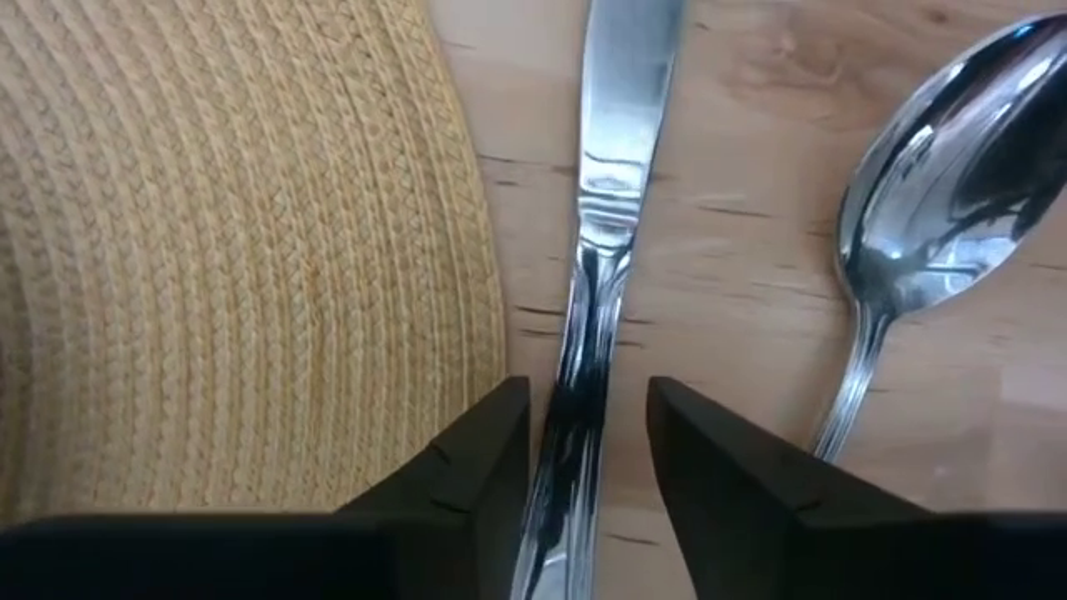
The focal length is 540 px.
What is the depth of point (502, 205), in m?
0.112
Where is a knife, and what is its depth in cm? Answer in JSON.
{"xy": [636, 25], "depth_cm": 11.2}
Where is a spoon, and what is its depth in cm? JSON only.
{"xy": [961, 174], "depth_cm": 10.2}
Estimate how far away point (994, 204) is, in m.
0.104
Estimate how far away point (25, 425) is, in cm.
10.4
